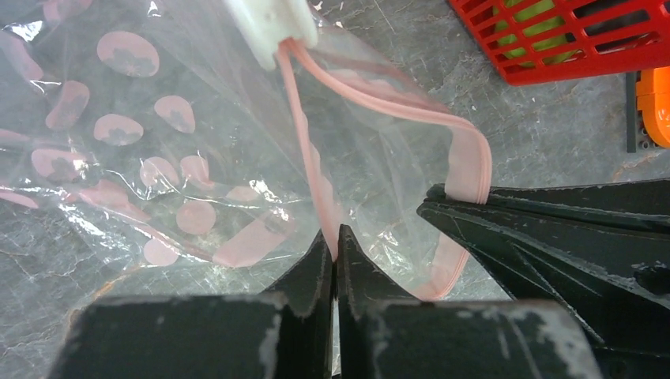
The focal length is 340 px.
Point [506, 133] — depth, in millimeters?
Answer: 362 mm.
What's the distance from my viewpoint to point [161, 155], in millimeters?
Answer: 289 mm.
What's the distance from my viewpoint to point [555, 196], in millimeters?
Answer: 116 mm.
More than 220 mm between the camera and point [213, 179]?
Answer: Yes.
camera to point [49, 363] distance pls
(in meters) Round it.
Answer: 0.29 m.
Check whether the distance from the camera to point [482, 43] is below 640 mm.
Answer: Yes.
